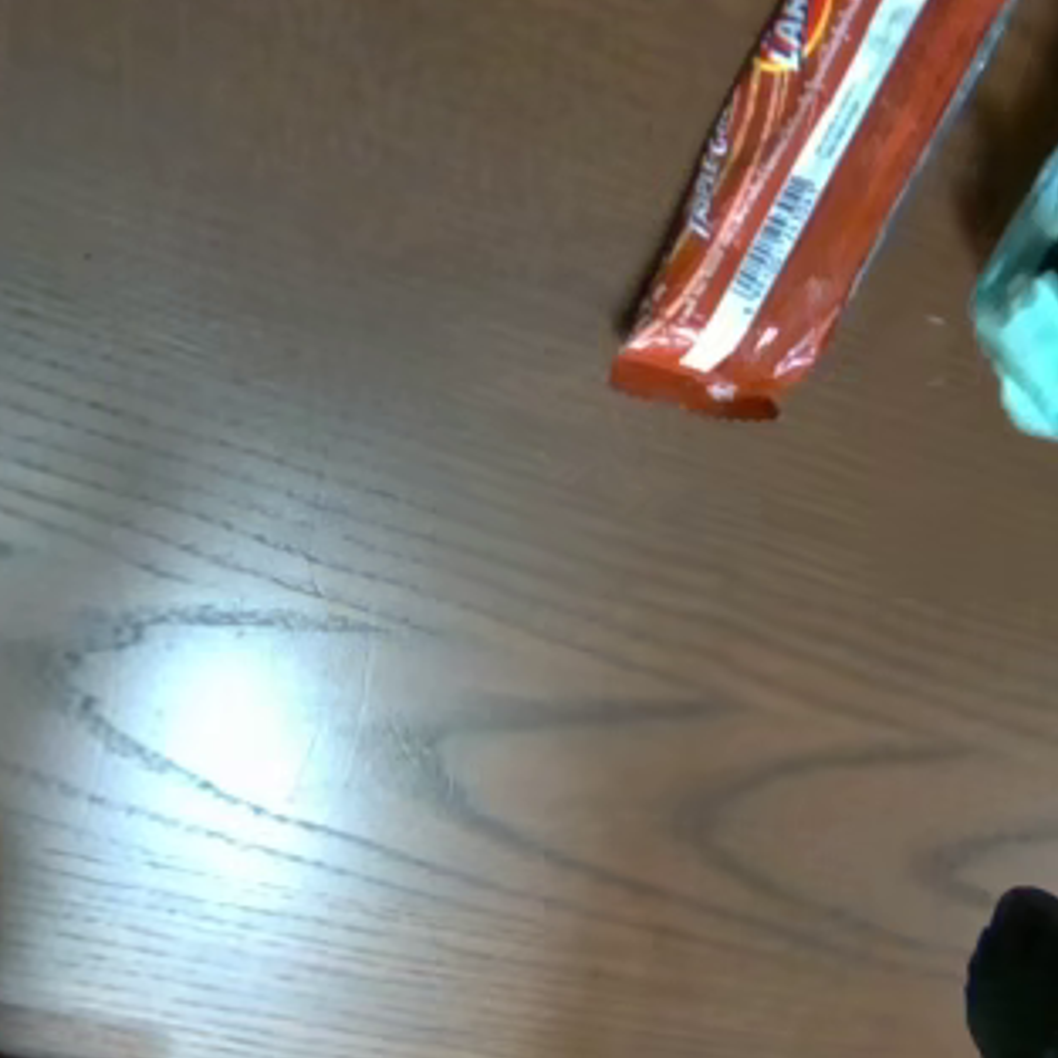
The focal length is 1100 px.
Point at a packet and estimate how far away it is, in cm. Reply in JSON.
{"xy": [883, 28], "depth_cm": 25.2}
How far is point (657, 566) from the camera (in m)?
0.33
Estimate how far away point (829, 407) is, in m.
0.31
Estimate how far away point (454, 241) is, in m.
0.28
